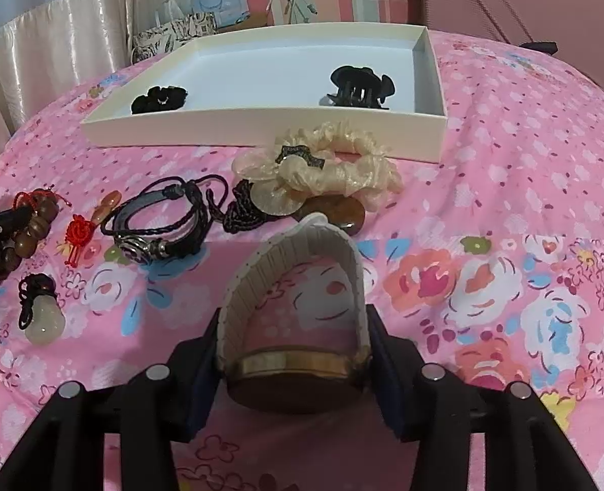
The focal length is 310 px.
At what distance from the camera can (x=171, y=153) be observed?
22.7 cm

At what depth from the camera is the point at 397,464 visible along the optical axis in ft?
0.28

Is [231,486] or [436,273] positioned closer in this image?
[231,486]

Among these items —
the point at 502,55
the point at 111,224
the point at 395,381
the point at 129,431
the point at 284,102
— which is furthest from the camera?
the point at 502,55

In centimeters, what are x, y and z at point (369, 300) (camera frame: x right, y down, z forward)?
(2.8, 2.3, 12.8)

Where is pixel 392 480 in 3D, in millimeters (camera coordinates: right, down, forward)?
(31, 80, 81)

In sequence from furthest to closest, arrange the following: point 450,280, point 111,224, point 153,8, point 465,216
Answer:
point 153,8 > point 111,224 > point 465,216 > point 450,280

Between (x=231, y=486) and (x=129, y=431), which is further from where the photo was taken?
(x=231, y=486)

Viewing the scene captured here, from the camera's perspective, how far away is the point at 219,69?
337mm

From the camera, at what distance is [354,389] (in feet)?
0.28

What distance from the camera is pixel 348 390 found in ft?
0.28

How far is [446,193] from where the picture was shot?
15.9 centimetres

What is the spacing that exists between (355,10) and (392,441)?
3.757 ft

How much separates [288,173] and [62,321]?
0.497 feet

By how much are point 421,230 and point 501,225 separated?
0.151ft

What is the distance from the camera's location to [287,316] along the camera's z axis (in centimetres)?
12.9

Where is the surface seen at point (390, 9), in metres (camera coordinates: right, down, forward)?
(0.307, -0.786, 0.803)

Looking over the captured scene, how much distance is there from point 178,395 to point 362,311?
0.217 feet

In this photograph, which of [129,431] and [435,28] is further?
[435,28]

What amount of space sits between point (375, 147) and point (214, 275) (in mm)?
113

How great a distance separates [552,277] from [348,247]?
10.4 cm

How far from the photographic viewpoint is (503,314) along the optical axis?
0.363ft

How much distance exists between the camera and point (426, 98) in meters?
0.22
